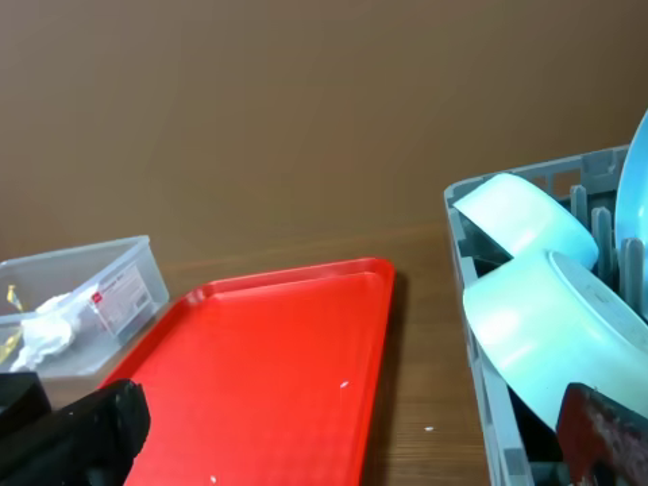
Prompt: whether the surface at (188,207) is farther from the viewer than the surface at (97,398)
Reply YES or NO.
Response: YES.

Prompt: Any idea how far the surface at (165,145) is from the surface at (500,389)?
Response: 60.8 centimeters.

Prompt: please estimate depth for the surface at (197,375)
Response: 45.3 centimeters.

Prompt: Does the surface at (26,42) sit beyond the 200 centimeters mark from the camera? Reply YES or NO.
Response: NO.

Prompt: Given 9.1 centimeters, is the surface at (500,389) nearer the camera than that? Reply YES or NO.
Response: NO.

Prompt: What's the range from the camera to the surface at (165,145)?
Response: 66.9 centimeters.

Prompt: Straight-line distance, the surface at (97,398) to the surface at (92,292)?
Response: 48.0 centimeters.

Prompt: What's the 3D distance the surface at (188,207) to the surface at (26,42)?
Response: 32.4 centimeters.

